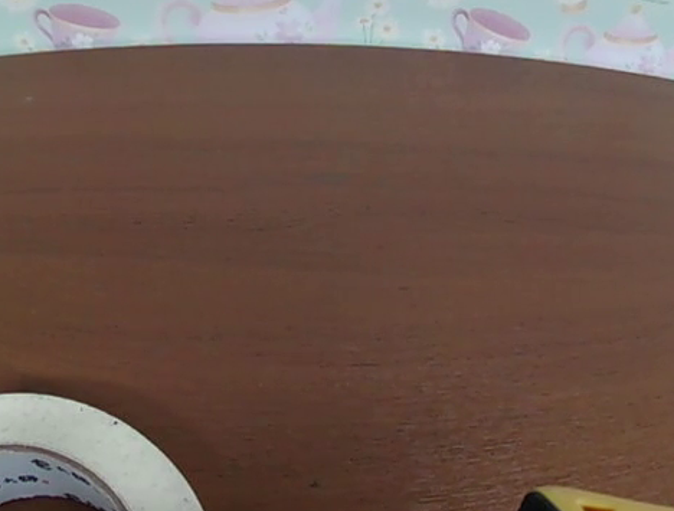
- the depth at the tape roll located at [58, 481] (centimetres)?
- Roughly 15.9 centimetres from the viewpoint.
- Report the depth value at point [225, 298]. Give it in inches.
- The depth is 9.3 inches.
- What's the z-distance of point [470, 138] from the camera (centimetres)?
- 32.6 centimetres, roughly.
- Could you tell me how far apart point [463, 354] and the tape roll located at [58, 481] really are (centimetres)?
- My estimate is 15.0 centimetres.
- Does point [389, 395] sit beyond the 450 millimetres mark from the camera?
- No
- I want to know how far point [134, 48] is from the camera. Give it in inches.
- I'd estimate 14.5 inches.
